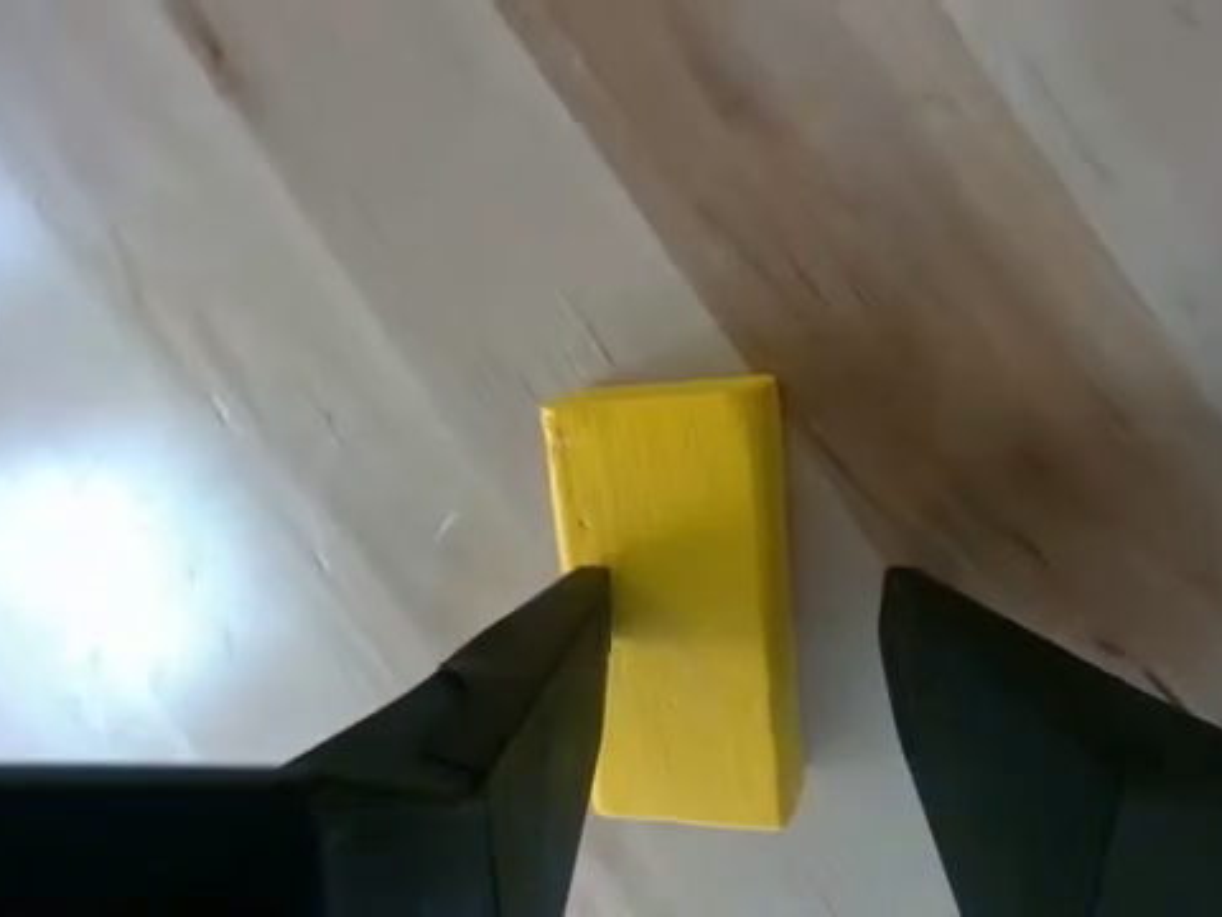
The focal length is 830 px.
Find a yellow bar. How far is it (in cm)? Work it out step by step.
Location: (675, 599)
Edge pixels: (659, 382), (695, 824)
Size in the image = √((695 − 659)² + (824 − 382)²) = 443 px
True size ≈ 6.1 cm
Depth = focal length × true size ÷ size in the image = 830 × 6.1 ÷ 443 = 11.4 cm
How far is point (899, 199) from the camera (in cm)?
10.5
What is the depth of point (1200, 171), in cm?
9.6
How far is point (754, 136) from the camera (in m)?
0.108
